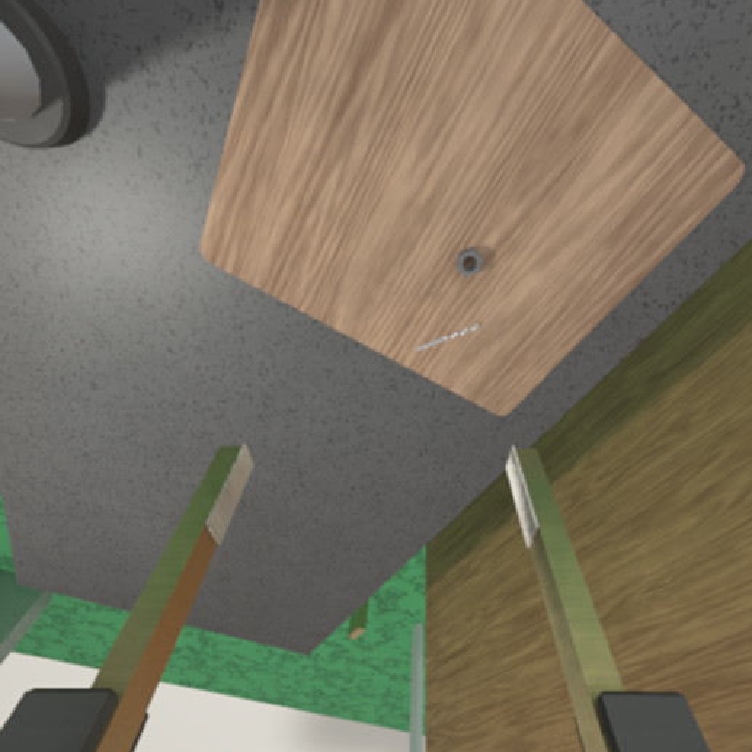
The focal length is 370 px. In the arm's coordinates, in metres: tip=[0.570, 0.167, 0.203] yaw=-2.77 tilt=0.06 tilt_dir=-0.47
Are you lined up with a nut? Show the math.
Nut: at (474, 266)
Going straight down, the gripper lands at: (404, 274)
Error right in the picture ≈ 0.060 m
Error up in the picture ≈ 0.011 m
Picture right, in the arm's axes = (cos(yaw), sin(yaw)) = (cos(-2.77), sin(-2.77)) = (-0.932, -0.363)
Picture up, in the arm's axes = (-sin(yaw), cos(yaw)) = (0.363, -0.932)
Move = error right × picture right + error up × picture up = 0.060 × (-0.932, -0.363) + 0.011 × (0.363, -0.932) = (-0.052, -0.032) m
Goal = tip + move = (0.570, 0.167) + (-0.052, -0.032) = (0.518, 0.135) m
Distance to move = √((-0.052)² + (-0.032)²) = 0.061 m
Lined up (within 0.02 m)? 0.061 ≥ 0.02, so no
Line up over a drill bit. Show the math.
Drill bit: at (445, 338)
Going straight down, the gripper lands at: (404, 274)
Error right in the picture ≈ 0.040 m
Error up in the picture ≈ -0.059 m
Picture right, in the arm's axes = (cos(yaw), sin(yaw)) = (cos(-2.77), sin(-2.77)) = (-0.932, -0.363)
Picture up, in the arm's axes = (-sin(yaw), cos(yaw)) = (0.363, -0.932)
Move = error right × picture right + error up × picture up = 0.040 × (-0.932, -0.363) + (-0.059) × (0.363, -0.932) = (-0.059, 0.040) m
Goal = tip + move = (0.570, 0.167) + (-0.059, 0.040) = (0.511, 0.207) m
Distance to move = √((-0.059)² + 0.040²) = 0.071 m
Lined up to begin with (within 0.02 m)? 0.071 ≥ 0.02, so no
